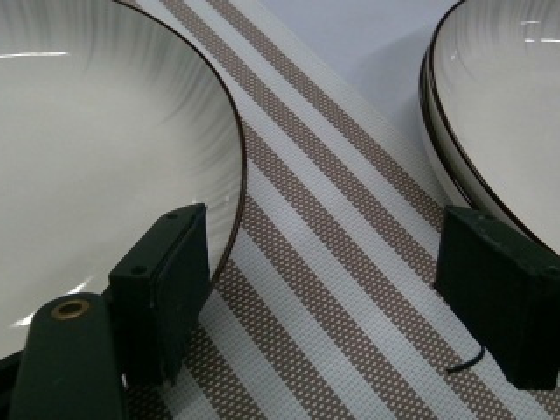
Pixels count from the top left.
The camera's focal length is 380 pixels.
In this image, the depth of the spot at pixel [322, 266] is roughly 14.9 cm.
From the viewpoint of this photo, the spot at pixel [412, 195] is 17.0 cm away.
The spot at pixel [322, 266] and the spot at pixel [231, 189] are 4.8 cm apart.
The distance from the spot at pixel [426, 165] to the spot at pixel [412, 195] is 2.0 cm.
From the lens, the spot at pixel [231, 189] is about 12.9 cm away.
By my estimate, the spot at pixel [67, 221] is 14.0 cm from the camera.
Relative to the camera, the spot at pixel [426, 165] sits at a depth of 17.8 cm.
